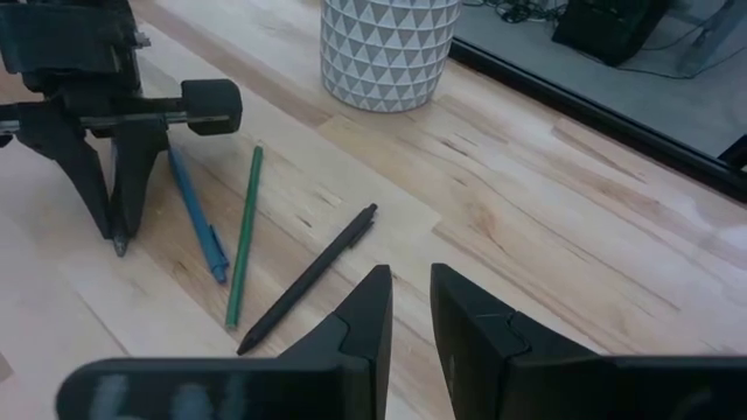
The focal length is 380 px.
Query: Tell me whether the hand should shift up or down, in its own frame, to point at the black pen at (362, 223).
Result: Down
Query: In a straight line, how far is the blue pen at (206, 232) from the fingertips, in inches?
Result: 8.3 in
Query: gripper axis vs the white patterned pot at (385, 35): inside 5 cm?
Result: No
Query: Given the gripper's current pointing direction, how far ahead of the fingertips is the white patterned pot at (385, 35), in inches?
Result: 10.3 in
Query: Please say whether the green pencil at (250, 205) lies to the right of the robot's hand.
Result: No
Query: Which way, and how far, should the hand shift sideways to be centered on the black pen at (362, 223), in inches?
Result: Left: 0.8 in
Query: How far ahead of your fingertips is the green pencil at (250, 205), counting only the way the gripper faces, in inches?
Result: 7.1 in
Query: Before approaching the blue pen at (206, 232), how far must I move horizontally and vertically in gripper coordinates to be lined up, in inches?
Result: Left: 5.2 in and down: 2.2 in
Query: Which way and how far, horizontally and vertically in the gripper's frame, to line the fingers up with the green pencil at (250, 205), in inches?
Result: Left: 4.2 in and down: 1.7 in
